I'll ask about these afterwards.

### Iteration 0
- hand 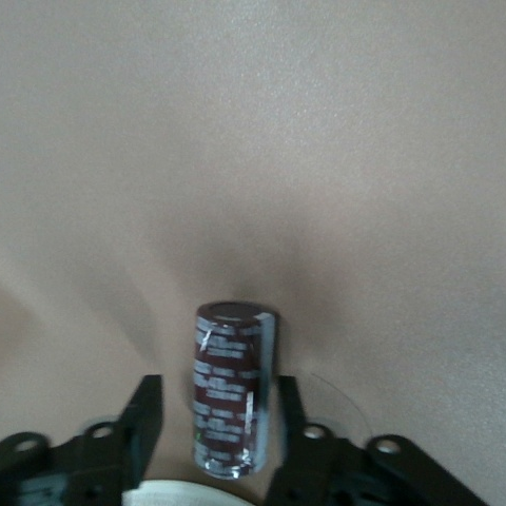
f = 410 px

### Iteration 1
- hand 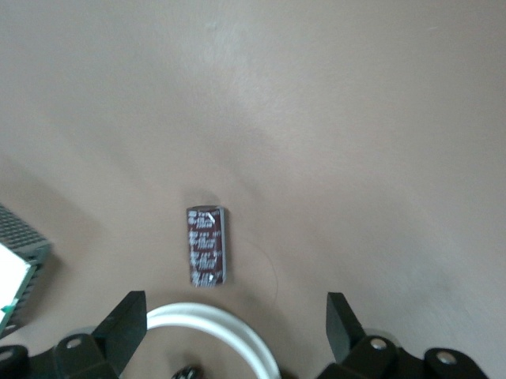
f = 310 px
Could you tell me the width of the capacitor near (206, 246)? about 28mm
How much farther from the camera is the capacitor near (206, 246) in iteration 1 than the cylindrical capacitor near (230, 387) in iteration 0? 94mm
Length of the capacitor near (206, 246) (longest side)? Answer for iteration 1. about 65mm
